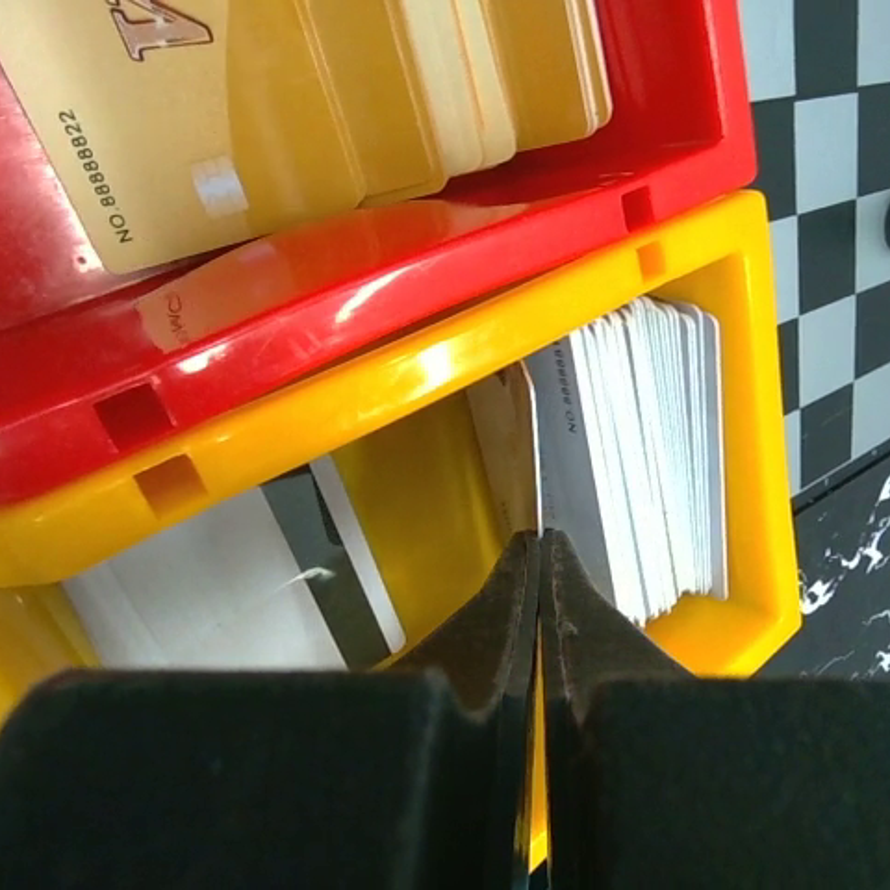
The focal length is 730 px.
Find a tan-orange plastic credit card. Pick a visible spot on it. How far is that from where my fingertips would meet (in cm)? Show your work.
Where the fingertips would meet: pixel (540, 549), depth ≈ 14.9 cm
Tan-orange plastic credit card: pixel (203, 125), depth ≈ 14.7 cm
Forward = object depth − fingertip depth = 14.7 − 14.9 = -0.2 cm
Right of the fingertips ≈ -6.9 cm
Down from the fingertips ≈ -8.6 cm
Distance = √(forward² + right² + down²) = √((-0.2)² + (-6.9)² + (-8.6)²) = 11.0 cm
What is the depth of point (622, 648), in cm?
8.6
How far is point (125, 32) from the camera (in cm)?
13.5
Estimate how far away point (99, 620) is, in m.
0.171
